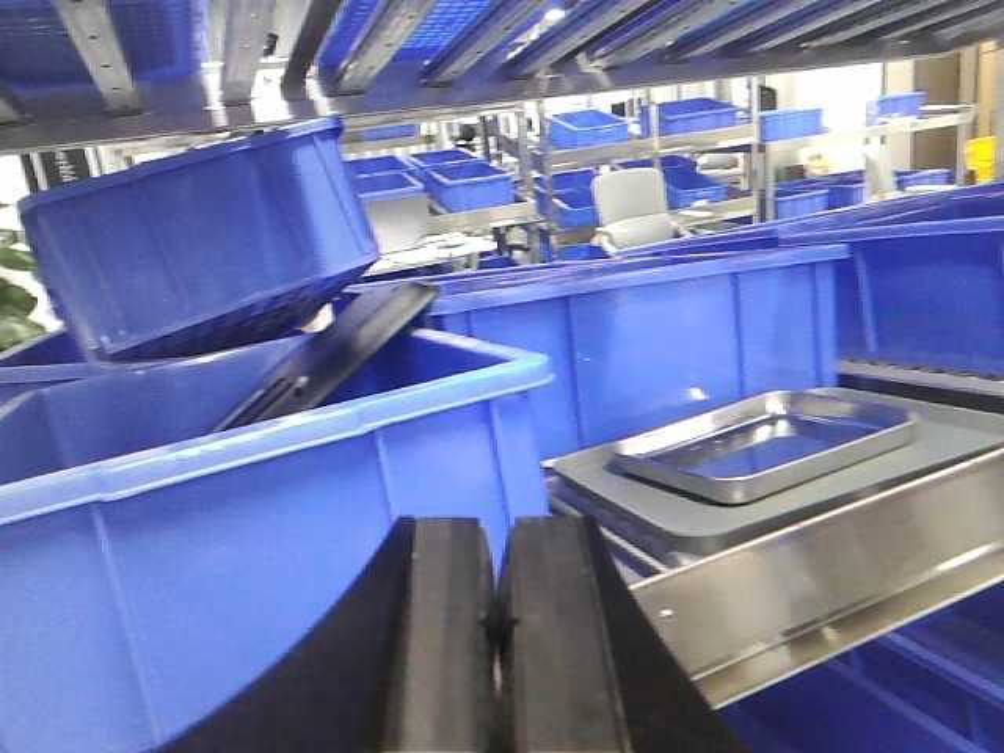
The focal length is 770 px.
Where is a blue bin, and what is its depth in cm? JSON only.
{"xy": [207, 250], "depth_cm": 84.5}
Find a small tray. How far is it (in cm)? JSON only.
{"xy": [761, 446], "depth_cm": 73.0}
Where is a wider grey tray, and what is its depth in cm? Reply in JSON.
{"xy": [664, 521], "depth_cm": 57.9}
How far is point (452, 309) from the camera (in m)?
0.692
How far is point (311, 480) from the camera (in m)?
0.400
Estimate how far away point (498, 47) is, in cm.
122.1
